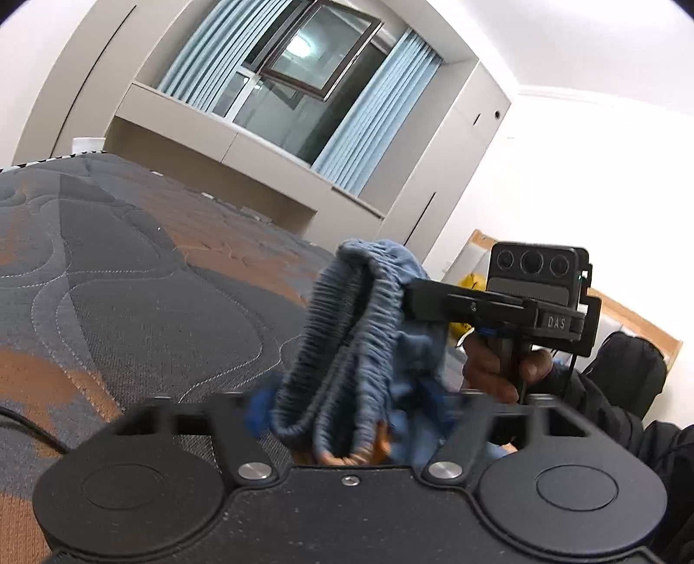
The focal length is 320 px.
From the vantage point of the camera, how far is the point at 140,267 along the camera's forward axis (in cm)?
32.3

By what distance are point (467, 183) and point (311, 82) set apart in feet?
5.062

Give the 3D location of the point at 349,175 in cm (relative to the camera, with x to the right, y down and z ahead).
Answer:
(-3.1, -97.6, 242.9)

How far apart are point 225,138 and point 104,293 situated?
5.280 ft

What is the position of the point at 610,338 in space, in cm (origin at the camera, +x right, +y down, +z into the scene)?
(93.8, 14.2, 90.8)

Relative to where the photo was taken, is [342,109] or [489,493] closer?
[489,493]

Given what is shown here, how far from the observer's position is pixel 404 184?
217.9 cm

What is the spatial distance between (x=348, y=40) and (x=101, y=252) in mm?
2825

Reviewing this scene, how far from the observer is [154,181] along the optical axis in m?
0.833

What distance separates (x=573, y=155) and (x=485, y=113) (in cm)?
84.8

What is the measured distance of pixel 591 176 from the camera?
1.597 m

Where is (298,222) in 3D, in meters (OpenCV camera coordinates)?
(-0.363, -0.511, 2.079)

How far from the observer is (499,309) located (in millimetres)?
181

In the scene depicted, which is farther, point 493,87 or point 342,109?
point 342,109

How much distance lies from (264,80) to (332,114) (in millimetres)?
708

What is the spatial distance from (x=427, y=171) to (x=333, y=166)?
70.6 cm

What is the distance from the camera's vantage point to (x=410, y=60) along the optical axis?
2.177 m

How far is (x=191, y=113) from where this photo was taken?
1.344m

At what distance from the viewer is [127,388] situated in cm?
16.6

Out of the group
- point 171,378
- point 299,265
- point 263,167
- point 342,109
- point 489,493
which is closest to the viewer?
point 489,493

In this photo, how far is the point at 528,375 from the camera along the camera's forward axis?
232 millimetres

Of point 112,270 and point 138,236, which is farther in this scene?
point 138,236

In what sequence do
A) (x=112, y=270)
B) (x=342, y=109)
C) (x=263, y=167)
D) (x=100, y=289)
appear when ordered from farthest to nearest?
(x=342, y=109) → (x=263, y=167) → (x=112, y=270) → (x=100, y=289)
